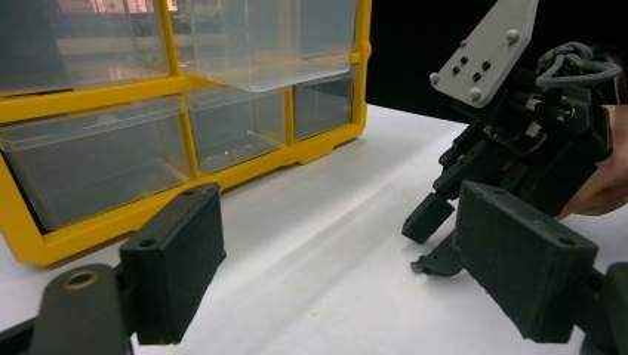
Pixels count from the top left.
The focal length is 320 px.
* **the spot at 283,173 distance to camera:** 0.367 m
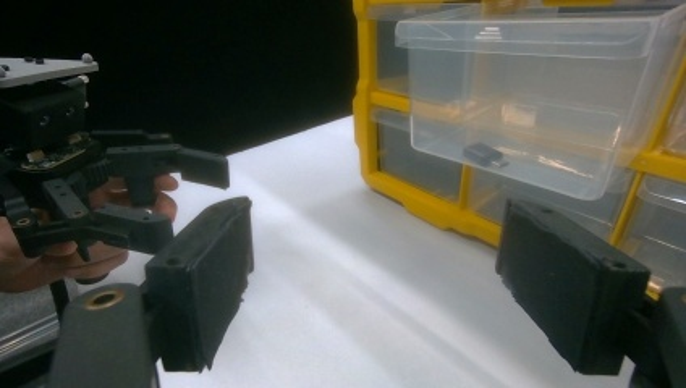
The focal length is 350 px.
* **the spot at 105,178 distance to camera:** 0.246 m
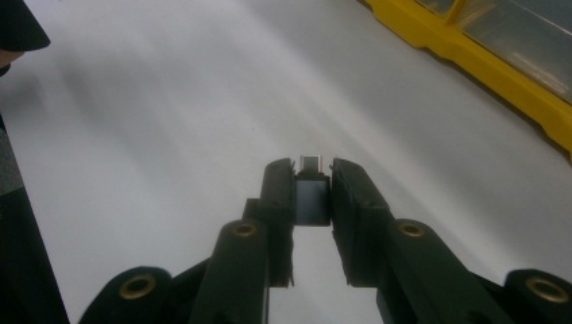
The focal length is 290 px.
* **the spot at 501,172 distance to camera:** 0.193 m
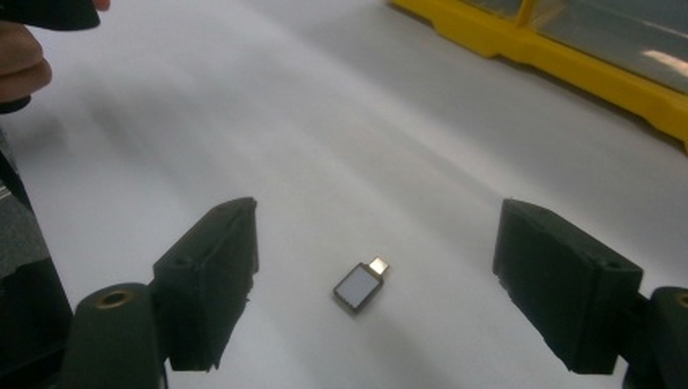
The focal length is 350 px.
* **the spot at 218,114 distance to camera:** 0.235 m
